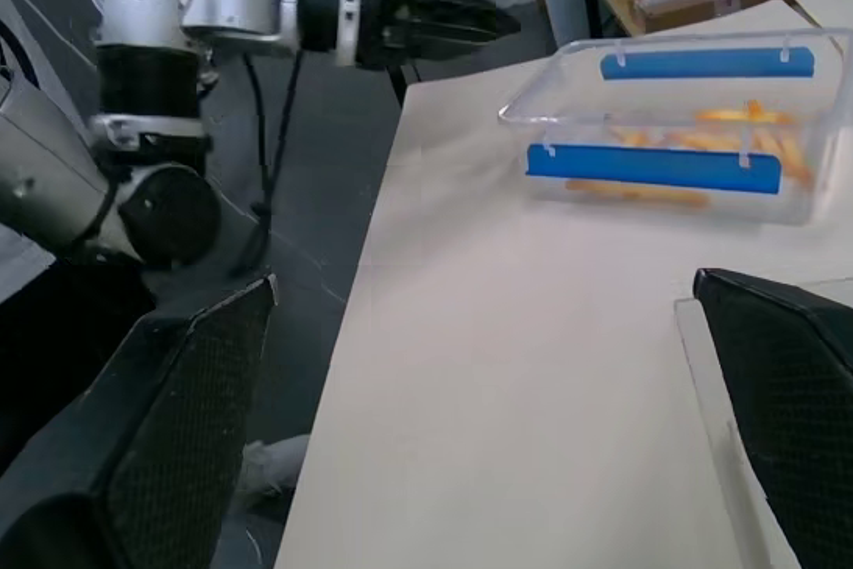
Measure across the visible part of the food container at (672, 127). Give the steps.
Physical size ≈ 17.9 cm
Edges: (509, 127), (841, 127)
Size in pixels = 841 − 509 = 332 px
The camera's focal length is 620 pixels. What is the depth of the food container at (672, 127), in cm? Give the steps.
Distance from the camera = focal length × physical size / size in pixels = 620 × 17.9 / 332 = 33.4 cm
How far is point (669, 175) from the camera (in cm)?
34.5
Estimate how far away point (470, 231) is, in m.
0.416
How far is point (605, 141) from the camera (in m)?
0.361
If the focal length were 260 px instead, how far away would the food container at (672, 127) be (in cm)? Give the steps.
Distance from the camera = focal length × physical size / size in pixels = 260 × 17.9 / 332 = 14.0 cm
